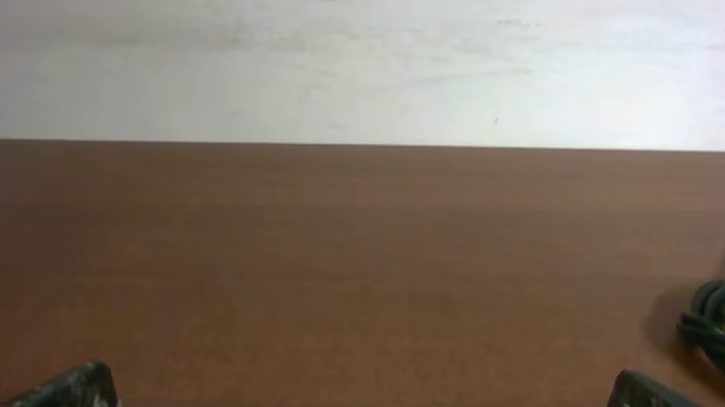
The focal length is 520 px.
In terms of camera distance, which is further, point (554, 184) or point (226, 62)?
point (226, 62)

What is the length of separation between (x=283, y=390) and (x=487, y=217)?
0.853 feet

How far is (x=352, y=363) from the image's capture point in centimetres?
32.8

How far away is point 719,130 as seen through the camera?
0.607 metres

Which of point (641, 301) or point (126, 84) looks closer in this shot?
point (641, 301)

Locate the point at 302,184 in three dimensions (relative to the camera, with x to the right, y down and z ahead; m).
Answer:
(-0.063, -0.020, 0.538)

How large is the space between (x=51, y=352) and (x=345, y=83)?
393 mm

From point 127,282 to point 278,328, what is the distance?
133mm

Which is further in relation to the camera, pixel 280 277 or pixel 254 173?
pixel 254 173

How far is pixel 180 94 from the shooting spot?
1.977 ft

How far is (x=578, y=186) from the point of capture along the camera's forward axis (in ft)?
1.777

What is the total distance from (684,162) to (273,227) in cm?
48.0

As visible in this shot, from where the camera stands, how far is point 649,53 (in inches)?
22.25

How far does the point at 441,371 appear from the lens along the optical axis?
0.322m

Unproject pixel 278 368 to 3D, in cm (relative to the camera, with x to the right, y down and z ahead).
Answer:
(-5.3, 10.4, 32.4)

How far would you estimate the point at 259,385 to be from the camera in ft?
1.024

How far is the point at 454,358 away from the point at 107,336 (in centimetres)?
23.2

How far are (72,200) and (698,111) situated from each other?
2.277ft

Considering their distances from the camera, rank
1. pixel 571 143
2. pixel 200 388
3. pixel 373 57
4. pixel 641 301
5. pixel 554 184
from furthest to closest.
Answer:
pixel 571 143
pixel 373 57
pixel 554 184
pixel 641 301
pixel 200 388

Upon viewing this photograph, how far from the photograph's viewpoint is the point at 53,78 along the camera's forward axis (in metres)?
0.596

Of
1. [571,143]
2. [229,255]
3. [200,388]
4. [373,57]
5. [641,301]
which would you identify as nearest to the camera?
[200,388]

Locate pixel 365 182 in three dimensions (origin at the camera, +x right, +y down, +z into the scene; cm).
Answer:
(0.3, -2.2, 54.3)

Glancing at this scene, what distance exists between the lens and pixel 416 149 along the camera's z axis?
2.023 feet
